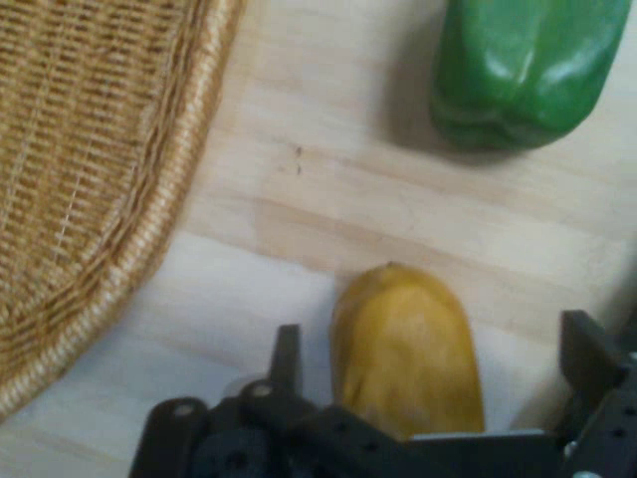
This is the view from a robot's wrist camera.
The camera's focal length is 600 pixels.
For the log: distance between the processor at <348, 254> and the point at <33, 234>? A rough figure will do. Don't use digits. Not visible.
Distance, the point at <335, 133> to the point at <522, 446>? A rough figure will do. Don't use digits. Eighteen centimetres.
